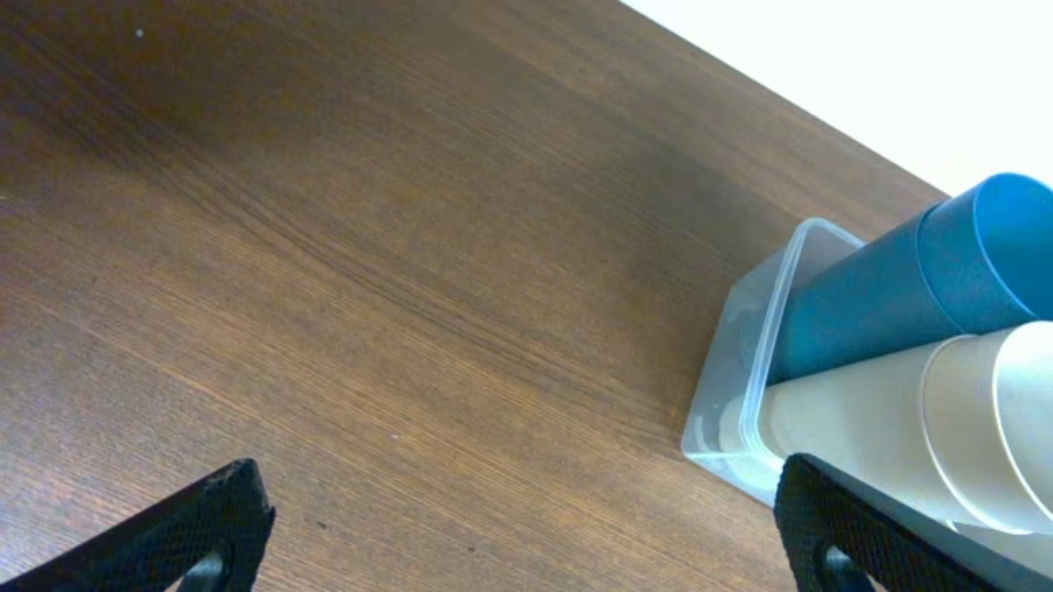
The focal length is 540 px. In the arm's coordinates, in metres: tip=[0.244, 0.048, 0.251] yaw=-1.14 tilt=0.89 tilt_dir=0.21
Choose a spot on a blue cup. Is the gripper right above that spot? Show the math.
Blue cup: at (948, 278)
Where the gripper would land: (411, 512)
Offset right in the image ≈ 0.242 m
Offset up in the image ≈ 0.109 m
Image right, in the arm's axes = (cos(yaw), sin(yaw)) = (cos(-1.14), sin(-1.14)) = (0.418, -0.909)
Image up, in the arm's axes = (-sin(yaw), cos(yaw)) = (0.909, 0.418)
Move = offset right · image right + offset up · image up = 0.242 · (0.418, -0.909) + 0.109 · (0.909, 0.418) = (0.200, -0.174) m
Target = tip + move = (0.244, 0.048) + (0.200, -0.174) = (0.444, -0.126) m
Distance to move = √(0.200² + (-0.174)²) = 0.265 m
Lined up (within 0.02 m)? 0.265 ≥ 0.02, so no
